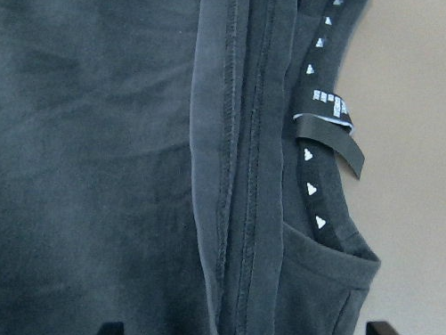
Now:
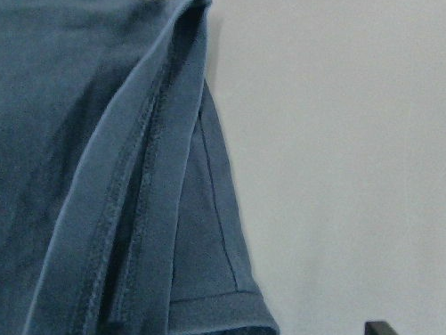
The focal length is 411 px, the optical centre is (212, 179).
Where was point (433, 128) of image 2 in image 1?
out of view
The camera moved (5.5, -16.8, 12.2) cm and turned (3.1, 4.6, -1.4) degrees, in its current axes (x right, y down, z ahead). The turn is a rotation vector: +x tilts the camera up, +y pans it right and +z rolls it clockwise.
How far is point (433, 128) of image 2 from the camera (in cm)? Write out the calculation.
In image 1: out of view, so can't triangulate
Depth ≈ 29.4 cm
